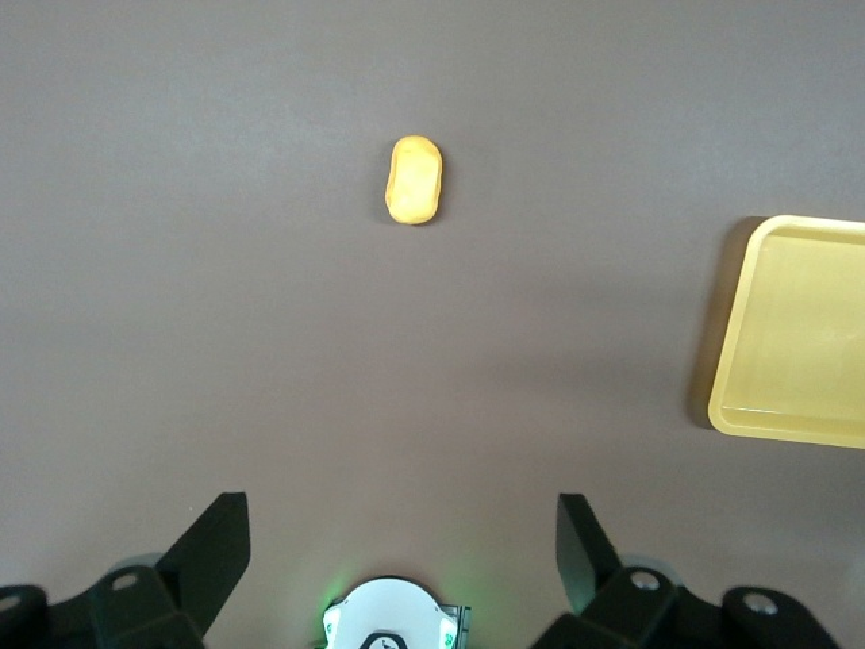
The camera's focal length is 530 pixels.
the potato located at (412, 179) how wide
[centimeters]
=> About 5.7 centimeters.
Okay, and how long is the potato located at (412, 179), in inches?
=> It comes to about 3.6 inches.
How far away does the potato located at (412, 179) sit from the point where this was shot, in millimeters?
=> About 549 millimeters from the camera.
